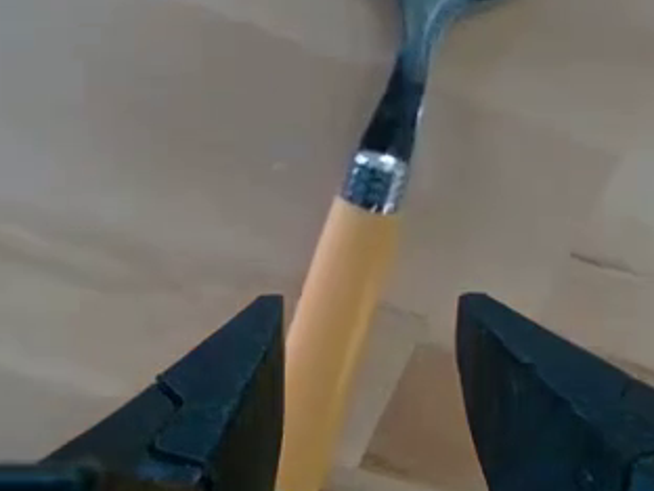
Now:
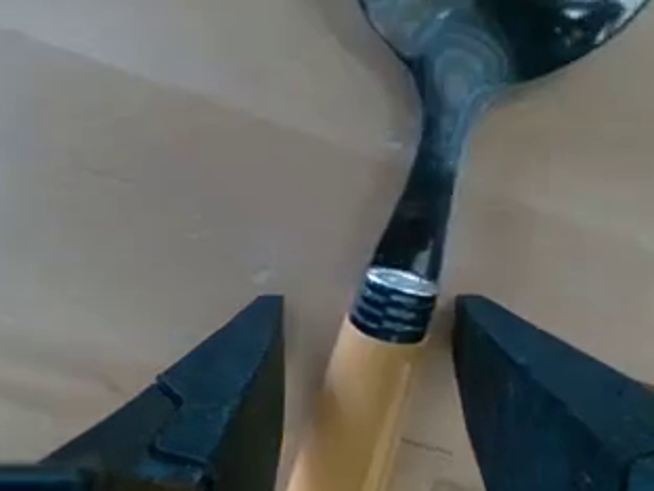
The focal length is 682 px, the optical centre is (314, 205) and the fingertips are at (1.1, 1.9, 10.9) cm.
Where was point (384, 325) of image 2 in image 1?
[367, 197]
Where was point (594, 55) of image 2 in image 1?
out of view
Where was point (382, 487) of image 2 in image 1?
[363, 349]
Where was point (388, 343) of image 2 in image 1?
[370, 211]
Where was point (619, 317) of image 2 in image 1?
[561, 202]
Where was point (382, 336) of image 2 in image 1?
[365, 206]
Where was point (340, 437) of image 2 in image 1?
[326, 302]
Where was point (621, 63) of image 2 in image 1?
out of view
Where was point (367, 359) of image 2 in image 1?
[352, 228]
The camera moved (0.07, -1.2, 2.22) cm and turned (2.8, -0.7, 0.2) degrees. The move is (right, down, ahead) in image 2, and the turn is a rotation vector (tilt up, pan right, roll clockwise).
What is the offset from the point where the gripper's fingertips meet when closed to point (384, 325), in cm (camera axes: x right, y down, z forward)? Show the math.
Same point in image 1: (367, 197)
Lens distortion: small
Corrected for the turn = (367, 197) rotated by (-2.8, 0.7, -0.2) degrees = (375, 230)
Shift in y = 230 - 325 = -95 px
Pixels from centre = 230 - 205 = 25 px
Depth = (focal length * move down - pixels from centre * move ahead) / shift = (682 * (-1.2) - 25 * 2.22) / (-95) = (-818.4 - 55.5) / (-95) = -873.9 / (-95) = 9.2 cm
Right of the camera = (x - centre x) * depth / focal length = (384 - 314) * 9.2 / 682 = 0.9 cm
Down from the camera = (y - centre y) * depth / focal length = (325 - 205) * 9.2 / 682 = 1.6 cm
From the fingertips = (right, down, depth) - fingertips = (0.9, 1.6, 9.2) - (1.1, 1.9, 10.9) = (-0.2, -0.3, -1.7) cm
Between the fingers? yes
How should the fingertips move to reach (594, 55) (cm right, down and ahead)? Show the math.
Same point in image 1: out of view, so can't triangulate
Estimated depth ~ 9.2 cm
Right of the camera = (x - centre x) * depth / focal length = (594 - 314) * 9.2 / 682 = 3.8 cm
Down from the camera = (y - centre y) * depth / focal length = (55 - 205) * 9.2 / 682 = -2.0 cm
From the fingertips = (right, down, depth) - fingertips = (3.8, -2.0, 9.2) - (1.1, 1.9, 10.9) = (2.7, -3.9, -1.7) cm
Between the fingers? no
